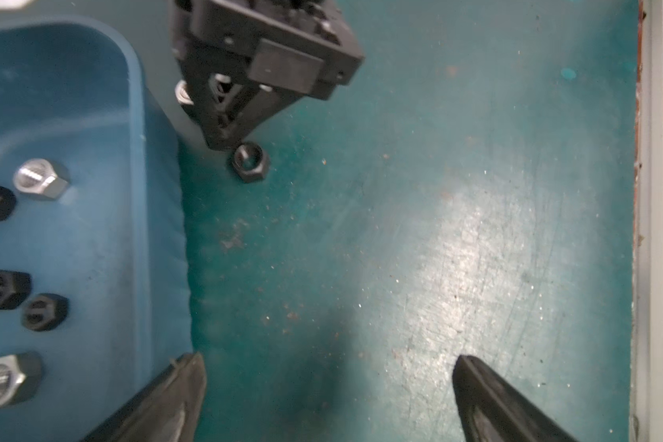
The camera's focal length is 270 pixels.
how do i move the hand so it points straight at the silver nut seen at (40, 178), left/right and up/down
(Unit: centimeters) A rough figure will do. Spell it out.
Nineteen centimetres to the left, three centimetres up.
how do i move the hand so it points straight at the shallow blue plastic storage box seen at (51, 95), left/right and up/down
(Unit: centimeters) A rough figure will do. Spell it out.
Nineteen centimetres to the left, eight centimetres up.
